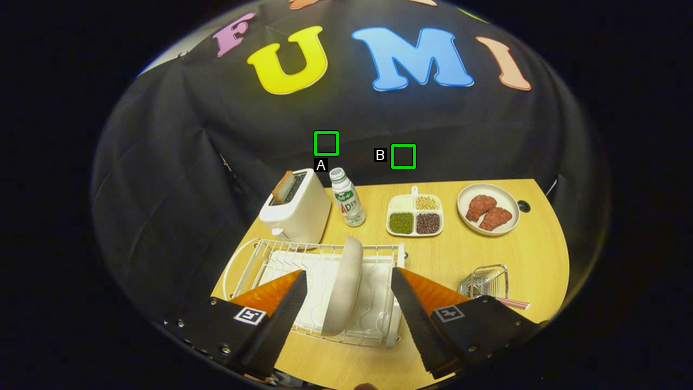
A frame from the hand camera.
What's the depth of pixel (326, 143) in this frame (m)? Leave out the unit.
0.635
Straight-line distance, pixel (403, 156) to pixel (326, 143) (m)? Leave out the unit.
0.295
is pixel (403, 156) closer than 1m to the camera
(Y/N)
Y
